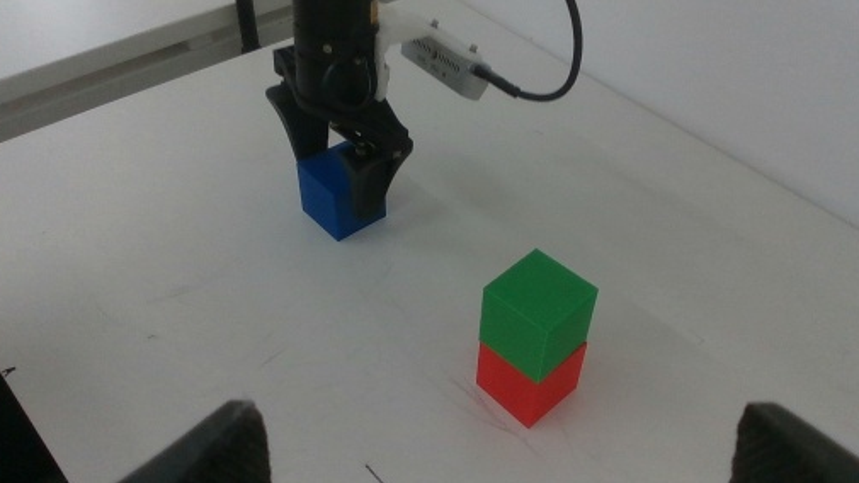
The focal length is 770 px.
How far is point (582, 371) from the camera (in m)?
0.553
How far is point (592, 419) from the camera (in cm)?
52.5
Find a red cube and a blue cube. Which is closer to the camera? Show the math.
Red cube: at (526, 386), depth ≈ 49.0 cm
Blue cube: at (329, 199), depth ≈ 59.9 cm
Comparison: 49.0 < 59.9
Closer to the camera: red cube
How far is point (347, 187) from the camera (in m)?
0.599
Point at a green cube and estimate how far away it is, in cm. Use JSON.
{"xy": [540, 303], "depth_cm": 45.5}
